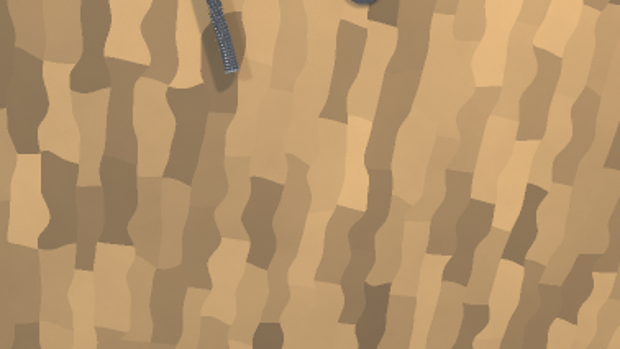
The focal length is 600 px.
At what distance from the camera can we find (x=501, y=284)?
33.3 cm

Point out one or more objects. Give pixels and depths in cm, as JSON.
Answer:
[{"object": "bolt", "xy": [214, 5], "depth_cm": 28.0}]

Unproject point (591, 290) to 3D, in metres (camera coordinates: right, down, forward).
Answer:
(0.167, 0.069, 0.336)

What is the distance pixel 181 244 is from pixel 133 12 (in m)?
0.117

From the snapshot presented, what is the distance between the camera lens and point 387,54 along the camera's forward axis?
29.5 cm

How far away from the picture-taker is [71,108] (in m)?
0.300

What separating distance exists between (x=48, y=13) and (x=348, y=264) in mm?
189

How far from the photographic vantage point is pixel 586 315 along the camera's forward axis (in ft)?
1.118

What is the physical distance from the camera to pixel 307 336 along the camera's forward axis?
0.340 metres

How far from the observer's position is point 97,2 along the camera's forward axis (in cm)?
28.7

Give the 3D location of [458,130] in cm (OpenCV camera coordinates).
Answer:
(7.7, -2.3, 30.7)

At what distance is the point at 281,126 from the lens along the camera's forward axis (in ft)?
0.999

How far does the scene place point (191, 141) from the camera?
1.004ft
